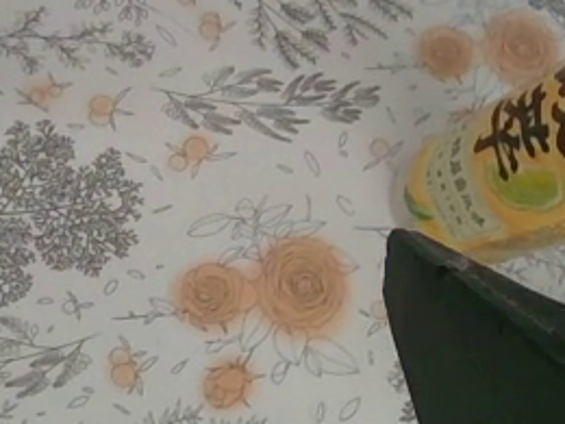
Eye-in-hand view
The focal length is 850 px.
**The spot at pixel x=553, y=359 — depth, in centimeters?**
Roughly 10 centimeters.

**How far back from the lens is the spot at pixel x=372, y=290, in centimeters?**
Roughly 41 centimeters.

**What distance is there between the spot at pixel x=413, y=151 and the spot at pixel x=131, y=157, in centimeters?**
Roughly 14 centimeters.

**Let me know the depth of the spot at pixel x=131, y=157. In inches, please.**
Roughly 15 inches.

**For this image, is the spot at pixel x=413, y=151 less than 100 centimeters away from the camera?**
Yes.

